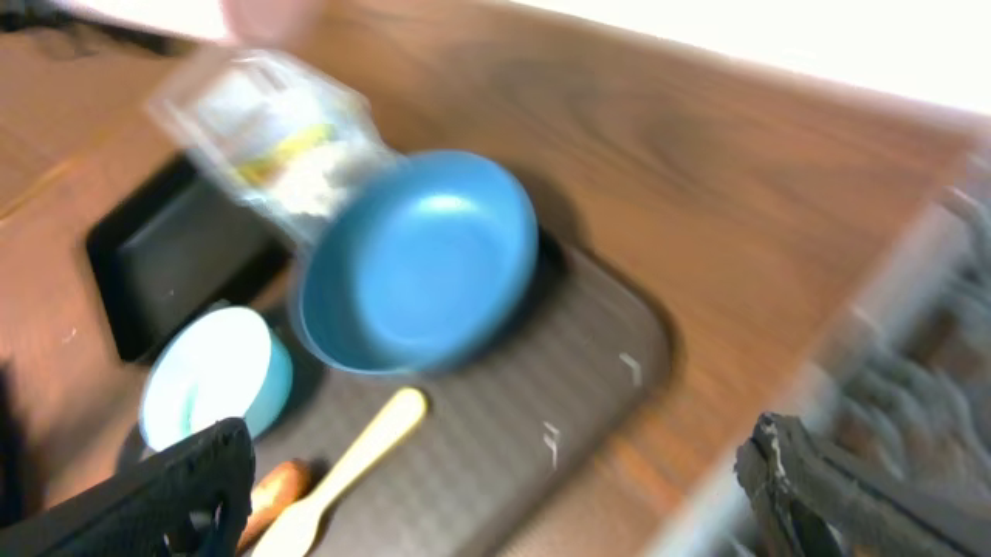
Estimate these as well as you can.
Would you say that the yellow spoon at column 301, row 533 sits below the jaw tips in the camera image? Yes.
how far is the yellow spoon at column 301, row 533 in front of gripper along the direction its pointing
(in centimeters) About 17 cm.
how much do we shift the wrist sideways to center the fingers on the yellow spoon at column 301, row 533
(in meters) 0.13 m to the left.
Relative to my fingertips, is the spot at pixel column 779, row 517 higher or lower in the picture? Lower.
